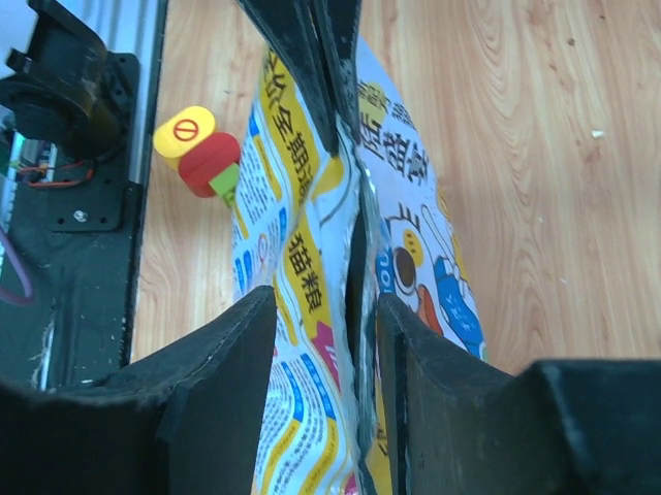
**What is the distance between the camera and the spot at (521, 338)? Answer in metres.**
It's 0.410 m away.

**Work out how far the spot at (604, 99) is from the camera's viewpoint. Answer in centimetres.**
I'd say 48.1 cm.

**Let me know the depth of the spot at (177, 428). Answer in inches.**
Its depth is about 2.5 in.

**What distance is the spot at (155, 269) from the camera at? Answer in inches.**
It's 16.7 in away.

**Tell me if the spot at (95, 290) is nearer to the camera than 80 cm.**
yes

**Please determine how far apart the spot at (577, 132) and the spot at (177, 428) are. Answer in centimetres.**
I'd say 52.0 cm.

